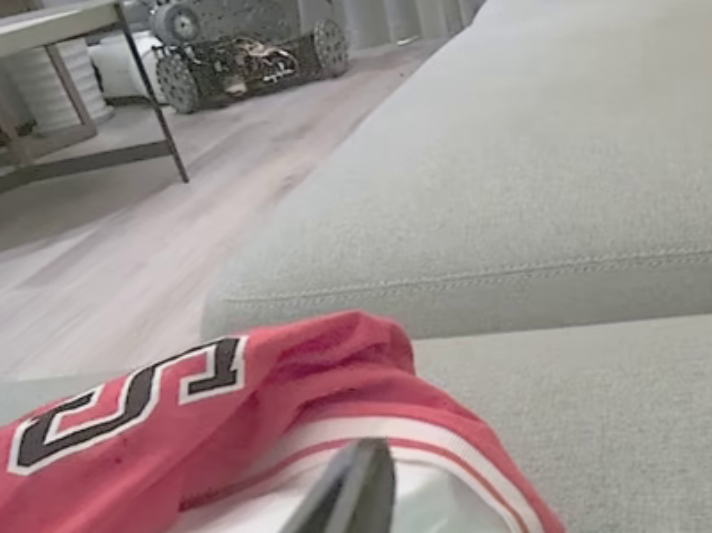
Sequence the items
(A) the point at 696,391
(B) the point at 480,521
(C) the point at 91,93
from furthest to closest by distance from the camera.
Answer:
(C) the point at 91,93
(A) the point at 696,391
(B) the point at 480,521

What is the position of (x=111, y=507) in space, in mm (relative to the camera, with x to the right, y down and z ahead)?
(-66, 67, 255)

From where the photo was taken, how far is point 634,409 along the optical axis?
0.351 m

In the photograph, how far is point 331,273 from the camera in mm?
712

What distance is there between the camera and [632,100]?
0.834m

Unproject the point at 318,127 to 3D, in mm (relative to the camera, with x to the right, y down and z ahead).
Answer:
(-98, -409, 2809)

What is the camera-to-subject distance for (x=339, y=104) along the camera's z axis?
3.085 meters

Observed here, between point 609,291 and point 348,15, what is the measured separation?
354.0 cm

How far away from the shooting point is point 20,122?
3.445 m

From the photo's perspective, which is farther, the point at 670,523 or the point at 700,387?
the point at 700,387

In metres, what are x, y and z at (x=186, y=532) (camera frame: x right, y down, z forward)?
(-0.048, 0.076, 0.259)

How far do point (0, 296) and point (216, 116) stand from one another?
142.3 cm

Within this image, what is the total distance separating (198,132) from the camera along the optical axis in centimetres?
314.1

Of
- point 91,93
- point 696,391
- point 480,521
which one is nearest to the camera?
point 480,521

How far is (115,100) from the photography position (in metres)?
3.893

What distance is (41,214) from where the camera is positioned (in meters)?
2.606

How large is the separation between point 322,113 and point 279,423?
9.052ft

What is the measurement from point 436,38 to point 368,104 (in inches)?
39.54

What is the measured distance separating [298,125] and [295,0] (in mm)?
865

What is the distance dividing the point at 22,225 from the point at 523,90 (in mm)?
1880

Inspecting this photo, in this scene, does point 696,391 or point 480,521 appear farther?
point 696,391

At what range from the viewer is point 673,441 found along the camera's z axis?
32.0cm

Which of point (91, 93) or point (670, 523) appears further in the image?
point (91, 93)
